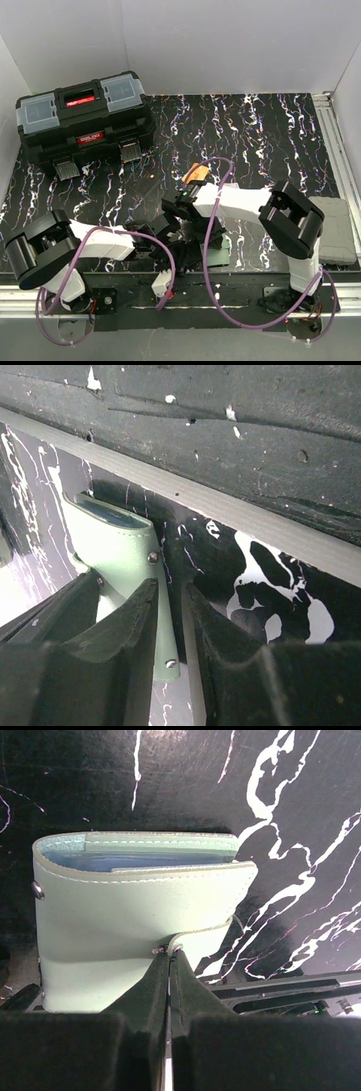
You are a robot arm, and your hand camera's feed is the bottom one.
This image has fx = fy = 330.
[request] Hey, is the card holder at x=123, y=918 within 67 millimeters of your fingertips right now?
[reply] Yes
